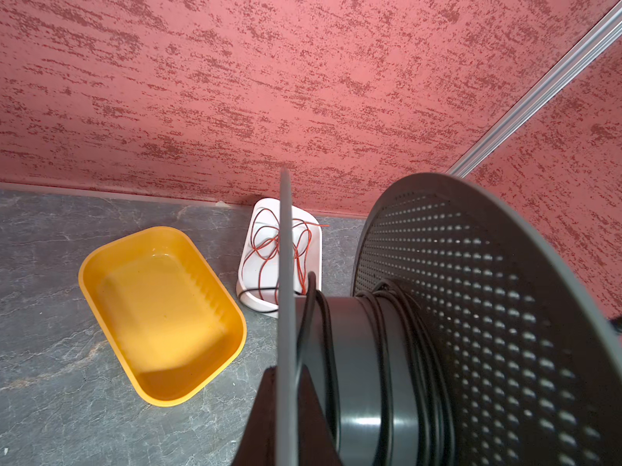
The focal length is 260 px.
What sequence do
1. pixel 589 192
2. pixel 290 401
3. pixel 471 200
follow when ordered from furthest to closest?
pixel 589 192 > pixel 471 200 > pixel 290 401

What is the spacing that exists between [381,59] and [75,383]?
65.6 cm

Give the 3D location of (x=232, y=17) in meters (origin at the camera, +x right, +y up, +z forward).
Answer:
(-0.109, 0.277, 0.349)

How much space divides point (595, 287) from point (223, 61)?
2.641 feet

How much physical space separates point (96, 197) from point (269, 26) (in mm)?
425

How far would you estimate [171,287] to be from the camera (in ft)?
1.447

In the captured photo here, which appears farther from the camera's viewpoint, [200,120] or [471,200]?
[200,120]

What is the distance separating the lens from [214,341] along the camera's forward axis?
0.427 metres

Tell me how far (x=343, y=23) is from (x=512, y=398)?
18.47 inches

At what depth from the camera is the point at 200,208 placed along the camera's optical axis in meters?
0.566

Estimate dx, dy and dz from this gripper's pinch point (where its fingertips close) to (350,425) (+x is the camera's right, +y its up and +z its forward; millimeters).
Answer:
(25, -15, 4)

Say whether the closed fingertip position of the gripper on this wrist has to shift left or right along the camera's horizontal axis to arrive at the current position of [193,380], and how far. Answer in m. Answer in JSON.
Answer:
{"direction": "left", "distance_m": 0.164}

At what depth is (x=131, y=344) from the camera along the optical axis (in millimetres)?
370

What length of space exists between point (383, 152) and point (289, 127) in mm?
259

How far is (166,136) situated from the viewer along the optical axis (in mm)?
453

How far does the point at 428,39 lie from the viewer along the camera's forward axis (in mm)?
470

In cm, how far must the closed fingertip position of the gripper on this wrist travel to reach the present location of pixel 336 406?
2.2

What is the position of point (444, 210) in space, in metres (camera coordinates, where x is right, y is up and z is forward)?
(0.052, 0.008, 0.110)

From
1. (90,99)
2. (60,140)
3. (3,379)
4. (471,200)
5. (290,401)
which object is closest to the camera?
(290,401)

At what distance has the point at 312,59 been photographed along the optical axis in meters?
0.429

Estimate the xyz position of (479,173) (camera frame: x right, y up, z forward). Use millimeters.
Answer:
(459, 154, 775)

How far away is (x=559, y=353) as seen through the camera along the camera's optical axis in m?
0.067

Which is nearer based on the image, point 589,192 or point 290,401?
point 290,401

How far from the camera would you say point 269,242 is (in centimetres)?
59.6

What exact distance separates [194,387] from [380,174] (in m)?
0.616

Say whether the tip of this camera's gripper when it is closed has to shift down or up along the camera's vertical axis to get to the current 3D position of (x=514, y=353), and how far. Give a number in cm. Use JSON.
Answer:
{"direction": "up", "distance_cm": 1.9}

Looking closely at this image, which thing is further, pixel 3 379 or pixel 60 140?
pixel 60 140
